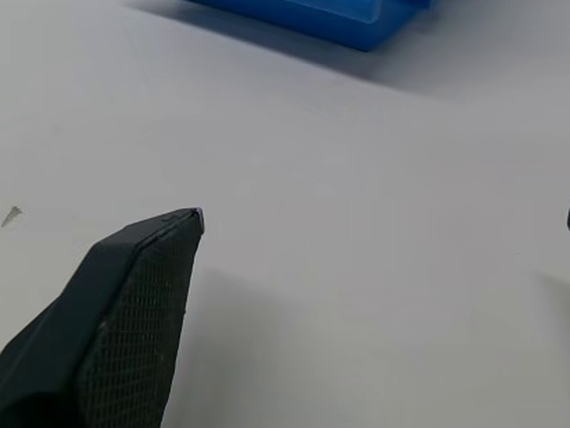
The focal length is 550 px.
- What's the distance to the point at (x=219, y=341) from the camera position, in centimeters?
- It's about 10.6cm away.
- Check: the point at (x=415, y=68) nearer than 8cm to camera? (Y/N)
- N
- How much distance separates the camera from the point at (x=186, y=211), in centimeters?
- 9.7cm, roughly.
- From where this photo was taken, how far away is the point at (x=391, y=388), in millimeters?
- It's 98mm away.
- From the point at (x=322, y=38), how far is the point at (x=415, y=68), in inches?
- My estimate is 1.5in.
